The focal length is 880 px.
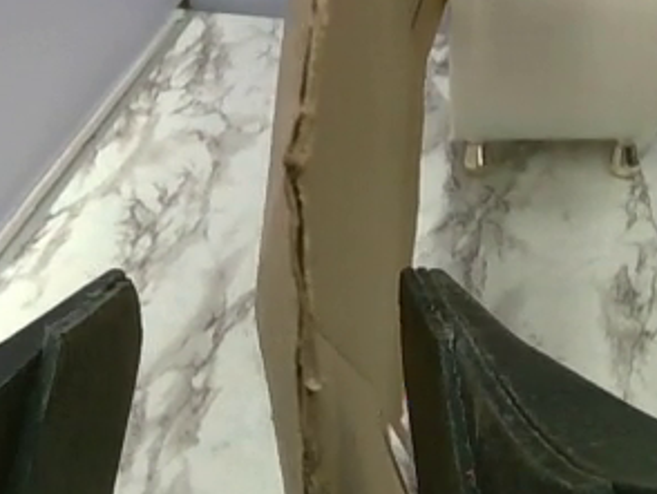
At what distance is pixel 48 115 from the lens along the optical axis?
827mm

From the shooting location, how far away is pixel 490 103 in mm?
690

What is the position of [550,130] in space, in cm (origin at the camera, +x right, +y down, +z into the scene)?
(18.2, -9.6, 71.9)

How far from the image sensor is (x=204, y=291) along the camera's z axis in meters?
0.71

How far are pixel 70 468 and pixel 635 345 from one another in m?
0.59

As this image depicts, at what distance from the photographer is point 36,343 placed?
0.11 metres

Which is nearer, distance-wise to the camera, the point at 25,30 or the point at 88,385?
the point at 88,385

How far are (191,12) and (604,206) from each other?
53.7 cm

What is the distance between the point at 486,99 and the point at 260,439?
1.015ft

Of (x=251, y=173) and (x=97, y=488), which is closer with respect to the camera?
(x=97, y=488)

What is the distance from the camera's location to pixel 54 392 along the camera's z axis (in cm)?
9.7

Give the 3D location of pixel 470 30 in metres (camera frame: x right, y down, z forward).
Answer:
(0.105, -0.160, 0.640)

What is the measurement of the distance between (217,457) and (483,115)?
1.093ft

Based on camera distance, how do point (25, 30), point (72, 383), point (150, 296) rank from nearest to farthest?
point (72, 383) → point (150, 296) → point (25, 30)

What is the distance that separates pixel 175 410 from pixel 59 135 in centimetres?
34.9

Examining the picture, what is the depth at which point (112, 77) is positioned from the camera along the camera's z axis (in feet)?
3.02

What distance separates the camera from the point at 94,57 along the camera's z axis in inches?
34.80

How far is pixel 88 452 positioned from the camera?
111 mm

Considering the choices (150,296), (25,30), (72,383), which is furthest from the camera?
(25,30)

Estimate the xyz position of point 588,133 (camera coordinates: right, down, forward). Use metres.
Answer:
(0.214, -0.094, 0.722)

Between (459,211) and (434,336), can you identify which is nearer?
(434,336)

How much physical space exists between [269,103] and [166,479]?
41.1 cm

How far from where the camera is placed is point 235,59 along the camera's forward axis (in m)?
0.93
